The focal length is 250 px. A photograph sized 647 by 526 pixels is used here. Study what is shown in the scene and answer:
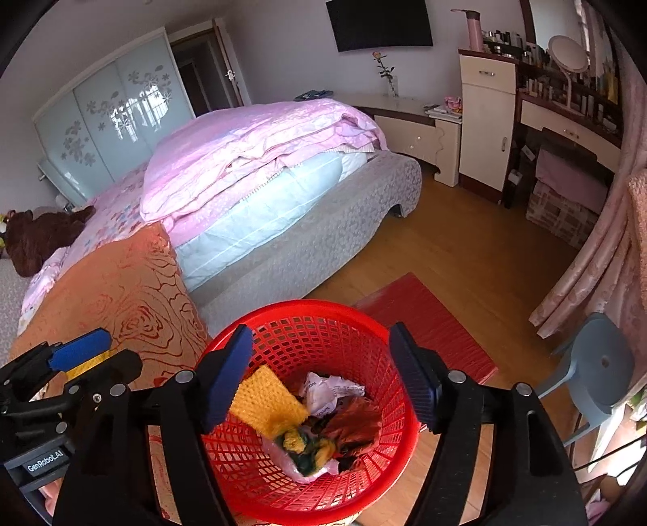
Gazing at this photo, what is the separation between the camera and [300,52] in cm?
189.9

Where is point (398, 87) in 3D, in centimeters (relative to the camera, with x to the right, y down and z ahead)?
(57.1, -131.2, 141.9)

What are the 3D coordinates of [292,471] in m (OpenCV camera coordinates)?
(-0.030, 0.221, 0.199)

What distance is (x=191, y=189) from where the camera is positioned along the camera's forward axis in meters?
0.62

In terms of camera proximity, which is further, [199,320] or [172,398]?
[199,320]

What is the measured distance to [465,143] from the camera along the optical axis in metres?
1.02

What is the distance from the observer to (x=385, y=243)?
3.405 feet

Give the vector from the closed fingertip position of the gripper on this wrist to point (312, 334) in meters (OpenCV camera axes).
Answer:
(-0.010, 0.035, 0.131)

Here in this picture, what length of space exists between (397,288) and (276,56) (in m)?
3.20

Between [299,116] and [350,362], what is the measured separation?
0.77m

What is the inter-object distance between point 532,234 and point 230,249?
1321mm

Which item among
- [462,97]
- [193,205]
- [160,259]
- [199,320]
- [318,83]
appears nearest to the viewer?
[160,259]

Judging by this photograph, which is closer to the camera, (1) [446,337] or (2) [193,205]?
(1) [446,337]

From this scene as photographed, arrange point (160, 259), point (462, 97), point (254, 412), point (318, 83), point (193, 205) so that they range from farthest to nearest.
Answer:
point (318, 83)
point (462, 97)
point (193, 205)
point (160, 259)
point (254, 412)

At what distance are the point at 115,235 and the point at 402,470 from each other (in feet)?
3.54

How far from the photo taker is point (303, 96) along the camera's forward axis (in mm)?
2004

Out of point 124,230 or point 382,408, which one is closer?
point 382,408

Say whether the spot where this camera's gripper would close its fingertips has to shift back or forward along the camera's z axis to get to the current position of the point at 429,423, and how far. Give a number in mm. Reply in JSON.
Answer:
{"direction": "back", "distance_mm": 65}

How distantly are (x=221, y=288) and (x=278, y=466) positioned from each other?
58.4 centimetres

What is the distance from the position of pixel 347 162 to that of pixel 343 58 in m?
1.60

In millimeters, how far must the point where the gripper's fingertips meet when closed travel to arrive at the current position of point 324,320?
113

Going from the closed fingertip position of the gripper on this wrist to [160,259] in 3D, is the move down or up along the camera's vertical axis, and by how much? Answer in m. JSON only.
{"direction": "up", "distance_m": 0.048}

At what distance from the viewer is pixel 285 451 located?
0.19 m

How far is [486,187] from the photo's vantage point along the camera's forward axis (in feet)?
3.55

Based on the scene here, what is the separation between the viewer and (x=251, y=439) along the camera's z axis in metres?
0.24

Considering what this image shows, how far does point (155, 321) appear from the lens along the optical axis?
0.23 m

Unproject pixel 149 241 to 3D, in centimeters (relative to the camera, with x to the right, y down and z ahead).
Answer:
(-27.2, -4.0, 32.8)
